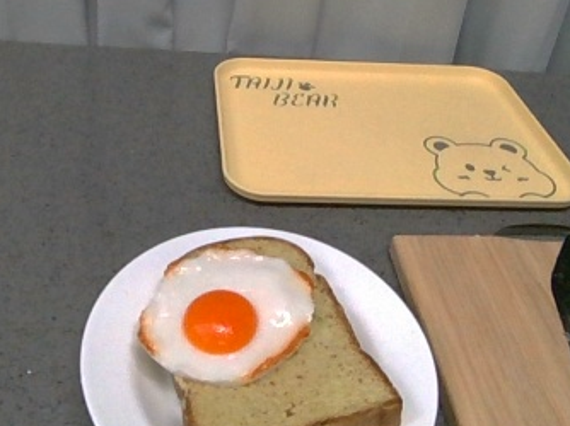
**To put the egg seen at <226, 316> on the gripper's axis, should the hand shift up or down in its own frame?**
down

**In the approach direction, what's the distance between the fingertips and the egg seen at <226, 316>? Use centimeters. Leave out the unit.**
18.9

